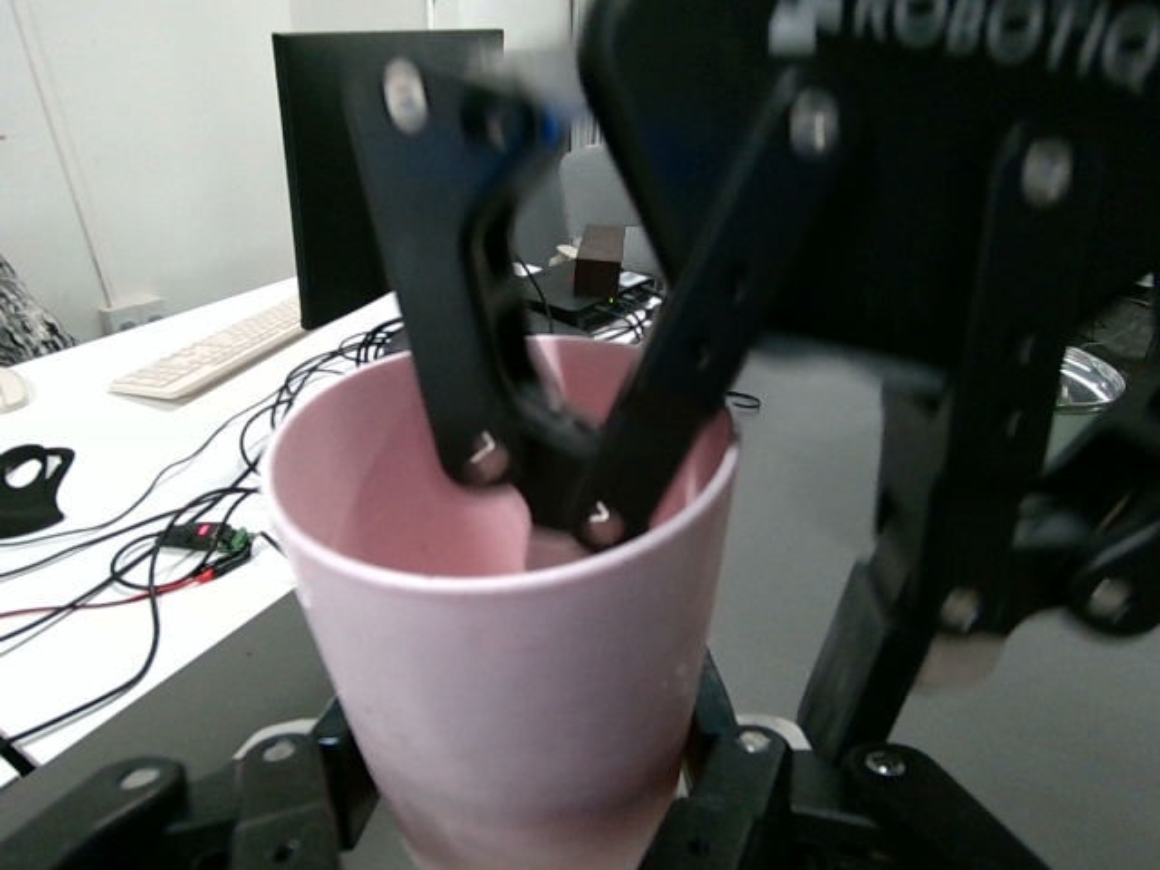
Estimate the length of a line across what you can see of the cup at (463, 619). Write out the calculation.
Physical size ~ 5.7 cm
Opposite edges: (298, 590), (700, 661)
Apparent size = sqrt((700 - 298)**2 + (661 - 590)**2) = 408 px
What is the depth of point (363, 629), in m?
0.083
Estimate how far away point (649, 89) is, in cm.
8.8
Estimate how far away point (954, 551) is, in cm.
11.3
